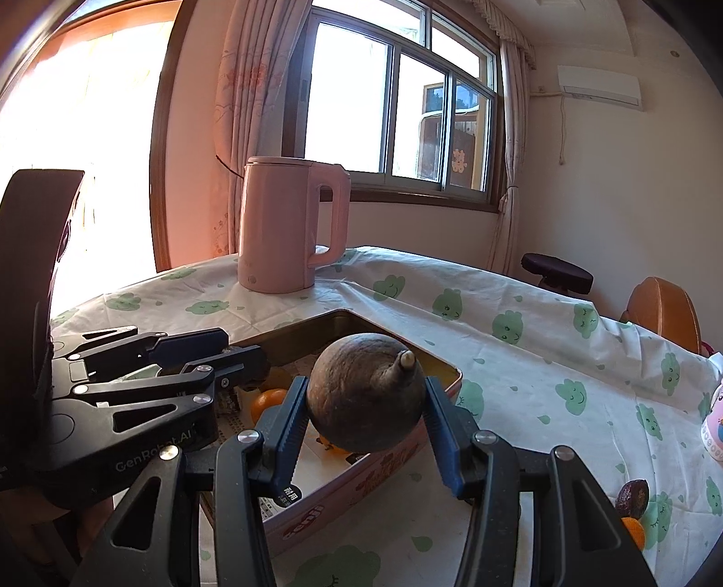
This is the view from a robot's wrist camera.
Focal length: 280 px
[request] Which is nearest the camera out of the short stem seen at (x=406, y=360) and point (x=471, y=278)?
[reply] the short stem seen at (x=406, y=360)
[request] Estimate how far point (x=390, y=128) lies from the short stem seen at (x=406, y=360) in the physical scene.
[reply] 1.587 meters
[request] Who is nearer to the camera, point (x=296, y=217) or point (x=390, y=128)?
[reply] point (x=296, y=217)
[request] In terms of depth, which comes first from the camera: point (x=502, y=198) or point (x=171, y=228)?
[reply] point (x=171, y=228)
[request] Give the depth of point (x=417, y=340) relative to the camera.
[reply] 0.321 meters
[request] How long would a straight line from point (x=171, y=228) to point (x=296, y=217) be?
[reply] 0.805 meters
[request] distance point (x=417, y=340) and point (x=502, y=198)
[reply] 2.193 meters
